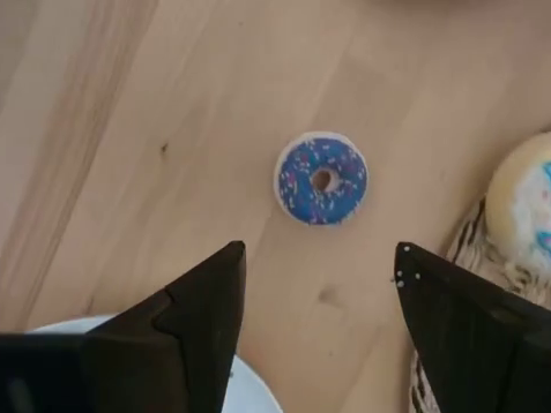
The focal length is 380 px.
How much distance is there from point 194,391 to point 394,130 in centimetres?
17.7

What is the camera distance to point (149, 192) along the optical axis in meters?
0.195

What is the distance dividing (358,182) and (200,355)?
138 millimetres

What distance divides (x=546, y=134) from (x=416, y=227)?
0.085 m

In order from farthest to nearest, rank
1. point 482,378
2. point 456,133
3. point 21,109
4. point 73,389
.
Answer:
point 456,133, point 21,109, point 482,378, point 73,389

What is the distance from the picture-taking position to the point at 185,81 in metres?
0.188

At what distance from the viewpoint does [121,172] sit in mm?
191

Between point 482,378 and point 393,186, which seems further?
point 393,186

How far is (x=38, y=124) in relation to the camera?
182mm

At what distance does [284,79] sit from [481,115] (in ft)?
0.384

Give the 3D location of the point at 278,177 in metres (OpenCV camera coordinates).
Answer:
(0.002, -0.015, 0.191)

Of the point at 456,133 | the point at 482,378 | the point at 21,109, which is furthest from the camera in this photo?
the point at 456,133

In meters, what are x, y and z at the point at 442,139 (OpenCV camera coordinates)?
(0.097, -0.039, 0.212)

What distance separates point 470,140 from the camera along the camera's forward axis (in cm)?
21.4

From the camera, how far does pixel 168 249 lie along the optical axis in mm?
201

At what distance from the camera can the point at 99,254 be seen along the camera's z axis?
0.197 metres

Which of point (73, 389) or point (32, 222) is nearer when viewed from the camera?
point (73, 389)

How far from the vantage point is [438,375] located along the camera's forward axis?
7.8cm

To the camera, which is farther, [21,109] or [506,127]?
[506,127]

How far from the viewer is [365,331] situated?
0.225 meters

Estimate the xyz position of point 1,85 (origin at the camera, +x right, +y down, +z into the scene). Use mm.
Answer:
(-131, -58, 177)

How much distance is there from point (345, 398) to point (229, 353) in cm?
16.4
